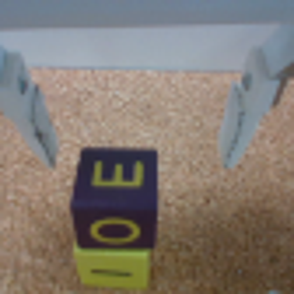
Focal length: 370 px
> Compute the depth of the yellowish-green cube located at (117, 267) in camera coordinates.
~18 cm.
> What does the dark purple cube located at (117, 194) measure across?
~3 cm.
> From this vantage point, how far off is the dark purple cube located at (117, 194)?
~15 cm.
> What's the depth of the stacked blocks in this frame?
~15 cm.
